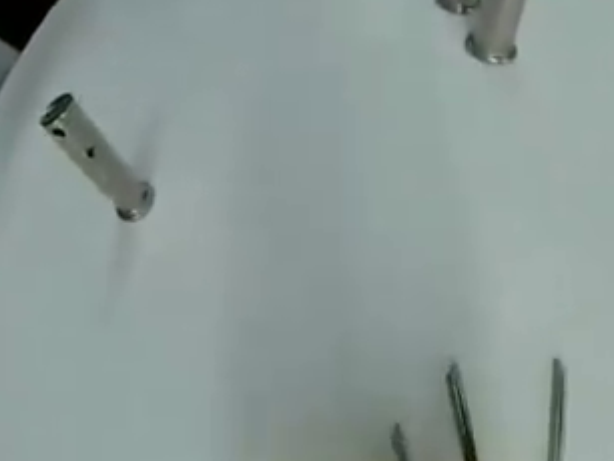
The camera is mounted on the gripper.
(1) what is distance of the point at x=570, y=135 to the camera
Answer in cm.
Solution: The camera is 15.5 centimetres from the point at x=570, y=135.
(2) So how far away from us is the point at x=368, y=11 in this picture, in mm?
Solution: Roughly 209 millimetres.
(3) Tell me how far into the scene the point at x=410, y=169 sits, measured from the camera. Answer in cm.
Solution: Around 15.7 centimetres.
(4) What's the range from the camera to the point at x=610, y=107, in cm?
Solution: The camera is 16.0 centimetres from the point at x=610, y=107.
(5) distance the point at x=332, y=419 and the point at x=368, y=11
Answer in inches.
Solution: About 7.9 inches.
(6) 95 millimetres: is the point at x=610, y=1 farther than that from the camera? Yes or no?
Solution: Yes.
